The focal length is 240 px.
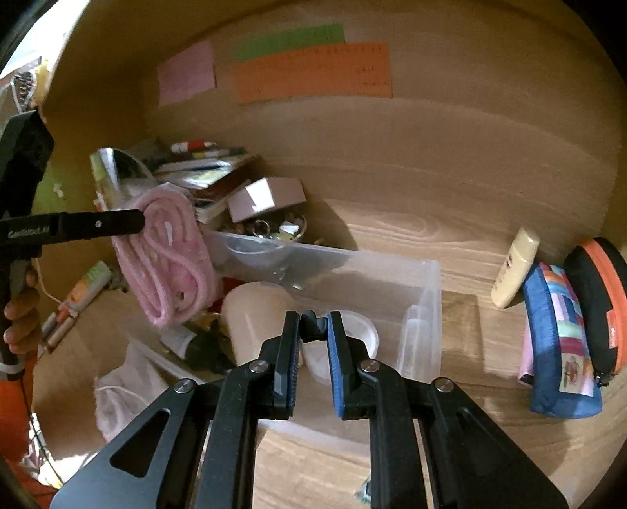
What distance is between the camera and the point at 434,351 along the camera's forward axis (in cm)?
13.1

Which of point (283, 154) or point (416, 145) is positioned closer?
point (416, 145)

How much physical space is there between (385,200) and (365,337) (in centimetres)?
16.8

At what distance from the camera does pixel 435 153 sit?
218mm

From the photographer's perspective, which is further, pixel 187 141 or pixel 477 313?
pixel 187 141

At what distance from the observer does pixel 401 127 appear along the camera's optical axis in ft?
0.715

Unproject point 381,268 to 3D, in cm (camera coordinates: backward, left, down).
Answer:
(-21.7, -6.6, 0.7)

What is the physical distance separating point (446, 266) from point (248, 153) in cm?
31.6

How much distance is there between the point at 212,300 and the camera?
0.223 meters

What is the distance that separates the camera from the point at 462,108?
17.3 centimetres

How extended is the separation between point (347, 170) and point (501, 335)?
0.889 ft

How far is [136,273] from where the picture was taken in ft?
0.531

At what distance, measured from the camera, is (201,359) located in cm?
18.7

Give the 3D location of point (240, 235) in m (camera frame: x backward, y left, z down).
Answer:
(-0.263, 0.078, -0.029)

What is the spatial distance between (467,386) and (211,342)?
24.7 cm

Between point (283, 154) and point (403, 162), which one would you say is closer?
point (403, 162)

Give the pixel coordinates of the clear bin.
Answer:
(423, 282)

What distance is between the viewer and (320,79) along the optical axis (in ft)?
0.713
